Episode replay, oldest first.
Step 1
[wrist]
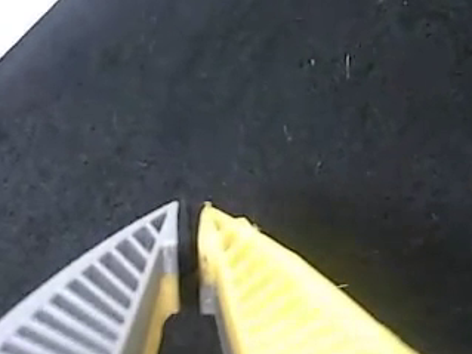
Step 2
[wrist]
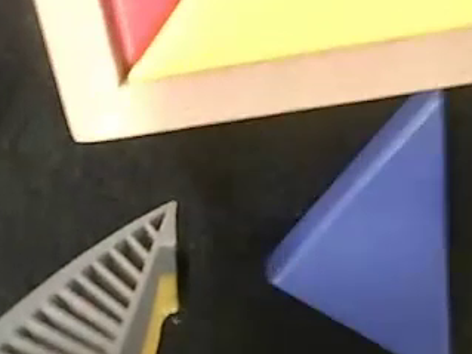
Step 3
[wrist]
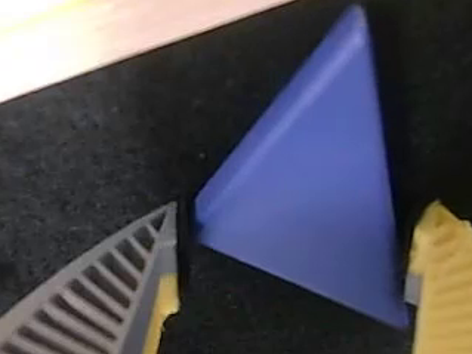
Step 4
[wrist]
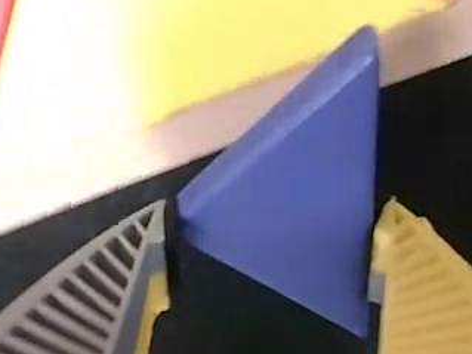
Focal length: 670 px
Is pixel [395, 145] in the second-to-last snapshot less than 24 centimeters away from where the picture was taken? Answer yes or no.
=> yes
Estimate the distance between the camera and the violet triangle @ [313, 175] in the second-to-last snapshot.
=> 10.6 centimeters
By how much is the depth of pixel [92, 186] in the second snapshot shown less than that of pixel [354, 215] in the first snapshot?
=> 2.9 centimeters
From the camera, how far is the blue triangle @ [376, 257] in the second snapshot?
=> 13.3 centimeters
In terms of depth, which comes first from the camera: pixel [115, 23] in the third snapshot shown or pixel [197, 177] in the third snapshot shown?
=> pixel [115, 23] in the third snapshot shown
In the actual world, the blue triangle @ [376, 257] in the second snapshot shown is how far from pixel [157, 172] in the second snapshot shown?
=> 4.6 centimeters
